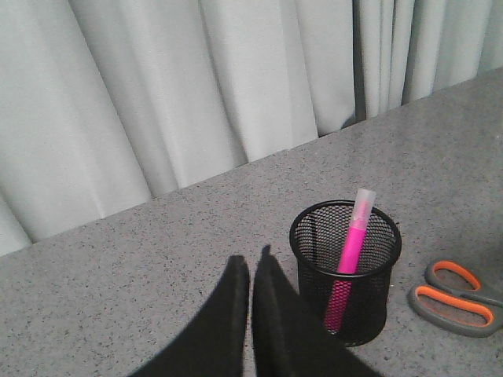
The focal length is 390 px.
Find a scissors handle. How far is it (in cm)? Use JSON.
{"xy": [421, 308], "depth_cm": 35.3}
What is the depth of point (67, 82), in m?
0.413
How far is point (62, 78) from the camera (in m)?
0.409
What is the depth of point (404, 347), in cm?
33.5
